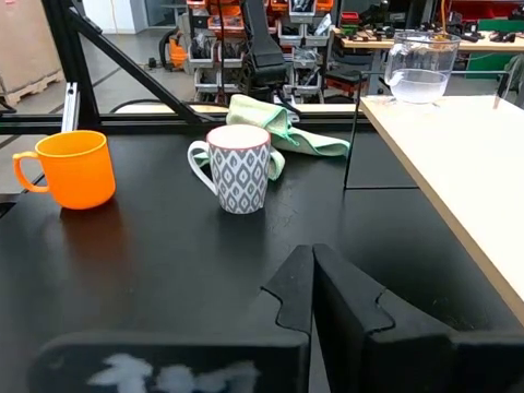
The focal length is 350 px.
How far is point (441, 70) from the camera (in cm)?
40.4
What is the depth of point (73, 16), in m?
0.626
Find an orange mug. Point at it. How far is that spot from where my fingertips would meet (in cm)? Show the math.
Where the fingertips would meet: at (308, 259), depth ≈ 10.9 cm
Orange mug: at (67, 170), depth ≈ 45.3 cm
Ahead = object depth - fingertip depth = 45.3 - 10.9 = 34.4 cm
Right of the fingertips ≈ -27.8 cm
Down from the fingertips ≈ -5.5 cm
Distance = √(ahead² + right² + down²) = √(34.4² + (-27.8)² + (-5.5)²) = 44.6 cm
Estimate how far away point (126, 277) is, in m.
0.393
